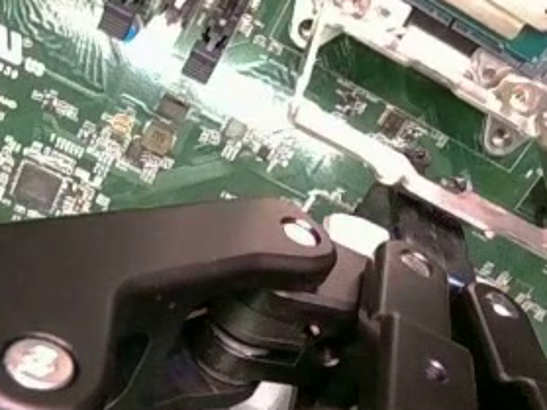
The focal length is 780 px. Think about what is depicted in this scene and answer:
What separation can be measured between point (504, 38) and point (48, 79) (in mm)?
113

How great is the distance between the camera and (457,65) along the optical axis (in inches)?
7.26

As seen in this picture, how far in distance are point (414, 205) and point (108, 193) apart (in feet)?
0.316

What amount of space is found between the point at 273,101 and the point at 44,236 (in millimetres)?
118

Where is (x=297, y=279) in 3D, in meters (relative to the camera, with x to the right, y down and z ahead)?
(0.003, 0.010, 0.108)

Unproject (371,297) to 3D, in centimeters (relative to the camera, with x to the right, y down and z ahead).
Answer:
(1.4, 1.3, 11.1)

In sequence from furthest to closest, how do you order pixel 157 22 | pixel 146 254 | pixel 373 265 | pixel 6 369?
pixel 157 22 > pixel 373 265 > pixel 146 254 > pixel 6 369

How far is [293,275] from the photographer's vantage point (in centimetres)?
10.8

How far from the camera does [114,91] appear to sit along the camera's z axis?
0.203m

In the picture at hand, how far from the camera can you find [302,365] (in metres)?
0.112

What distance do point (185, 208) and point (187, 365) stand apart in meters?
0.022

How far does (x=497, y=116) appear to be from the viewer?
0.191 m

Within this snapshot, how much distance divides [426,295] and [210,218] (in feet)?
0.112

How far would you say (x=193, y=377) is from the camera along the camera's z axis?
0.108 m

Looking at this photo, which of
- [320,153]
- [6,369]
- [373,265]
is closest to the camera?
[6,369]

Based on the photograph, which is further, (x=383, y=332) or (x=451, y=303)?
(x=451, y=303)

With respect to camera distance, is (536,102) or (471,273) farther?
(536,102)

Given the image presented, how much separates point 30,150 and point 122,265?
0.437 feet

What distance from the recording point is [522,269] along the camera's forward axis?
0.215 metres

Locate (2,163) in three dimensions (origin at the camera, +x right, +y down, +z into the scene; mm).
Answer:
(-72, -11, 216)

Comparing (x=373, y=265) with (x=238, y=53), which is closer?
(x=373, y=265)

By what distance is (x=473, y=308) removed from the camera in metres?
0.121

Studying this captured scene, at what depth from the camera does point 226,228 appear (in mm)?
107
